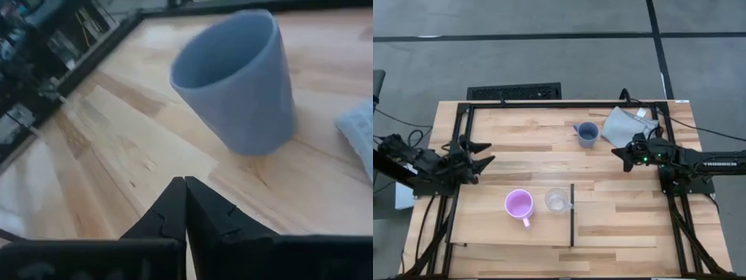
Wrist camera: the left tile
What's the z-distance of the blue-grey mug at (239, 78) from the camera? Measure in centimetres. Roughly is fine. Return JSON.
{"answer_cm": 17}
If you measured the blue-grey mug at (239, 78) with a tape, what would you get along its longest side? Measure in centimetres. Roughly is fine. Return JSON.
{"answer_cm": 12}
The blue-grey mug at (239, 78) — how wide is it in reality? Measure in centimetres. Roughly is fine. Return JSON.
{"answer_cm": 8}
